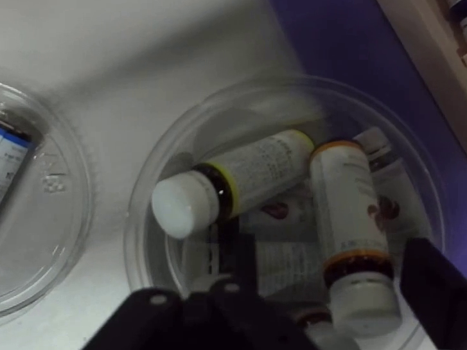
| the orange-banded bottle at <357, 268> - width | 22 millimetres. |
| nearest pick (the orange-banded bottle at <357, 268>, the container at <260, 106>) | The orange-banded bottle. |
